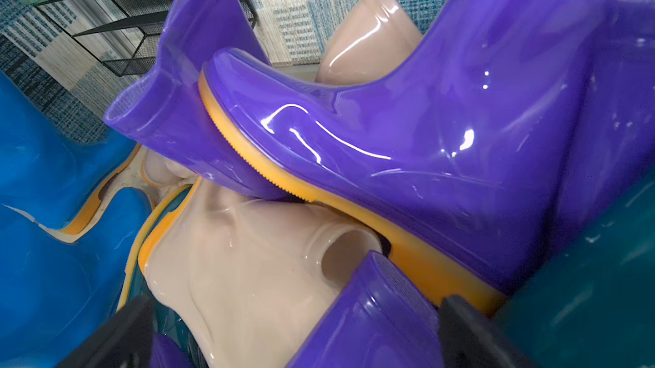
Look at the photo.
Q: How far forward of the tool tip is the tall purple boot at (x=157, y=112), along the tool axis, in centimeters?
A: It's 10 centimetres.
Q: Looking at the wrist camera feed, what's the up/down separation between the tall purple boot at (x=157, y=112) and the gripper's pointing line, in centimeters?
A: Moving 2 centimetres up aligns it.
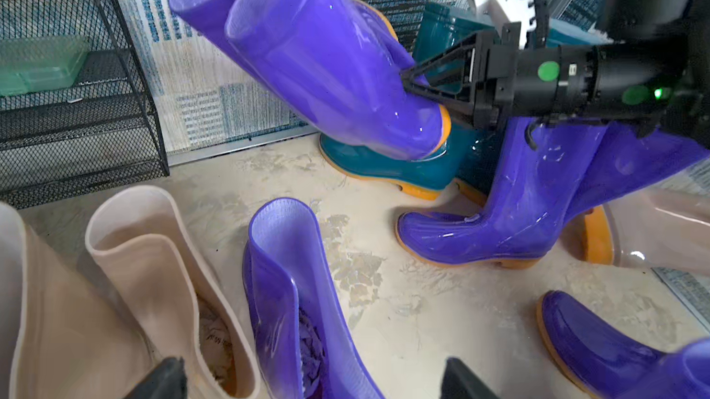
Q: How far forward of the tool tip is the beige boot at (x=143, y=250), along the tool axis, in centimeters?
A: It's 11 centimetres.
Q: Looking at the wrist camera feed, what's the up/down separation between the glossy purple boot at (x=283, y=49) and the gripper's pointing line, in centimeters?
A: Moving 7 centimetres up aligns it.
